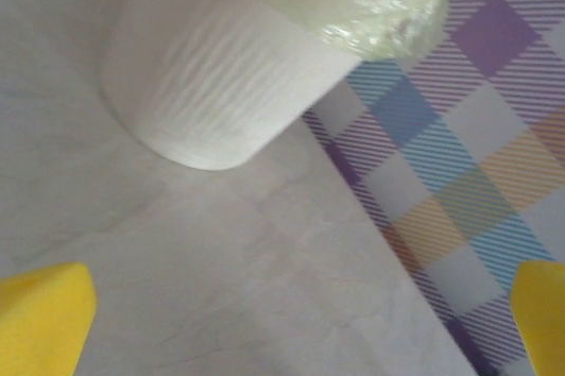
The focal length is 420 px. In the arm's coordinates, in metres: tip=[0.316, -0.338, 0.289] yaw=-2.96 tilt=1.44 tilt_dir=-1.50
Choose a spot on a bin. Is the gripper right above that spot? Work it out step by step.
Bin: at (220, 84)
Where the gripper would land: below the picture
Gap right in the picture ≈ 0.012 m
Gap up in the picture ≈ 0.277 m
Picture right, in the arm's axes = (cos(yaw), sin(yaw)) = (cos(-2.96), sin(-2.96)) = (-0.984, -0.181)
Picture up, in the arm's axes = (-sin(yaw), cos(yaw)) = (0.181, -0.984)
Move = gap right × picture right + gap up × picture up = 0.012 × (-0.984, -0.181) + 0.277 × (0.181, -0.984) = (0.038, -0.275) m
New position = tip + move = (0.316, -0.338) + (0.038, -0.275) = (0.354, -0.613) m
Length of the move = √(0.038² + (-0.275)²) = 0.278 m
Lined up (within 0.02 m)? 0.278 ≥ 0.02, so no
